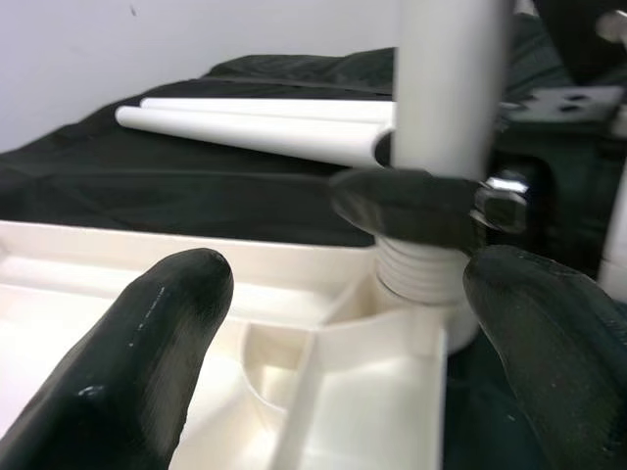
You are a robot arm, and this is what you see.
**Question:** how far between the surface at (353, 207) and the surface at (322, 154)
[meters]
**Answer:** 0.16 m

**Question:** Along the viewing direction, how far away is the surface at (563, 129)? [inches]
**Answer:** 4 in

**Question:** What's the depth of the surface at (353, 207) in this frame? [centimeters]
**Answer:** 13 cm

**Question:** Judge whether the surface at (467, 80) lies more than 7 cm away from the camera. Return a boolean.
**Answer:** true

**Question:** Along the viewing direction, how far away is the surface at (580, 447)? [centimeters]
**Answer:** 6 cm

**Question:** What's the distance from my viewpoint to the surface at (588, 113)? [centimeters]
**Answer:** 10 cm

